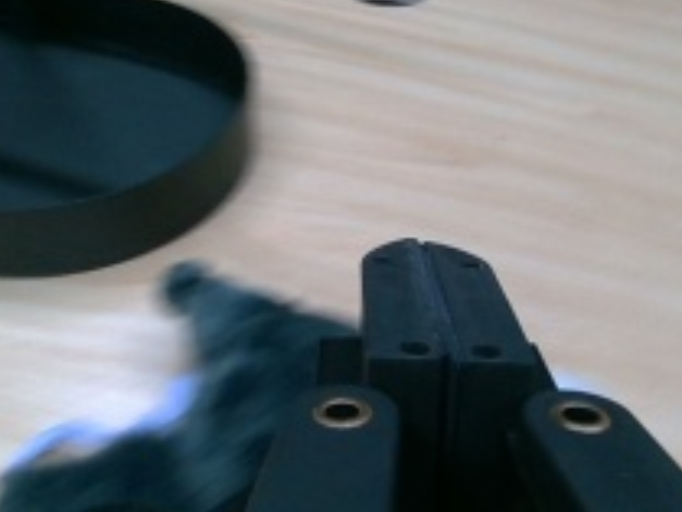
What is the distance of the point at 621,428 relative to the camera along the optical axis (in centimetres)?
6.9

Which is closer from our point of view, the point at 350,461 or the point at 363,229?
the point at 350,461

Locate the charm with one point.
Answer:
(226, 376)

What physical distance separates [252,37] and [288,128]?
0.266ft

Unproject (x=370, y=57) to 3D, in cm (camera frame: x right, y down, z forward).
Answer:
(1.5, -9.8, 35.1)

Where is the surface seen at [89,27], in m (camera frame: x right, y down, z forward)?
(-0.117, -0.106, 0.336)

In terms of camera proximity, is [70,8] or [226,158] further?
[70,8]

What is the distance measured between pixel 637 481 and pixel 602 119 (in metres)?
0.29

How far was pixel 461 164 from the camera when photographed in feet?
0.96

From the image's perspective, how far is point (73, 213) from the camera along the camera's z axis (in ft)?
0.72

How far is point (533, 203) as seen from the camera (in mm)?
276

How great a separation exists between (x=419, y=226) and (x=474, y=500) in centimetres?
18.9

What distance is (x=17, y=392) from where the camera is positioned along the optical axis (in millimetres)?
200

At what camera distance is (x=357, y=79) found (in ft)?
1.10

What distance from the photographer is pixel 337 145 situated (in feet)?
0.97

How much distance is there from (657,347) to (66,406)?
0.595ft

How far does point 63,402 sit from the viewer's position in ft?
0.65

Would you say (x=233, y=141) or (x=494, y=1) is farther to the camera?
(x=494, y=1)
